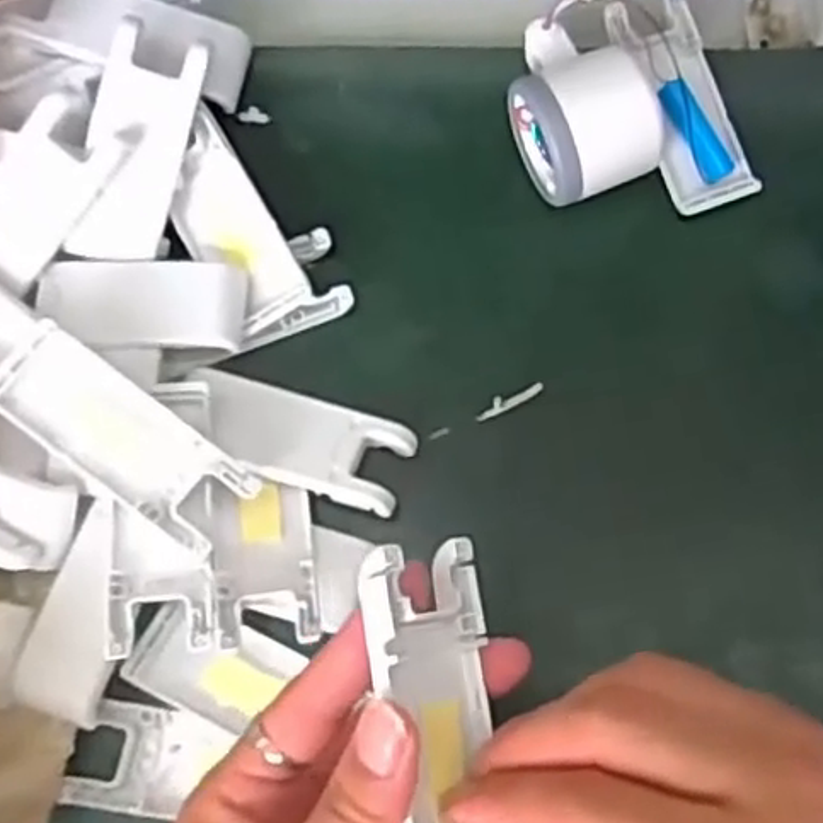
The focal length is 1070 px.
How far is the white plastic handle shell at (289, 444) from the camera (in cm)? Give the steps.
Edges: (188, 376), (418, 445)
Physical span ≈ 9.9 cm
Apparent span = √((418 - 188)² + (445 - 376)²) = 240 px
Depth = focal length · physical span / apparent span = 1070 · 9.9 / 240 = 44.1 cm
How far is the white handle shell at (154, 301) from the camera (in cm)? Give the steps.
Edges: (35, 305), (247, 306)
Physical span ≈ 8.8 cm
Apparent span = √((247 - 35)² + (306 - 305)²) = 212 px
Depth = focal length · physical span / apparent span = 1070 · 8.8 / 212 = 44.4 cm
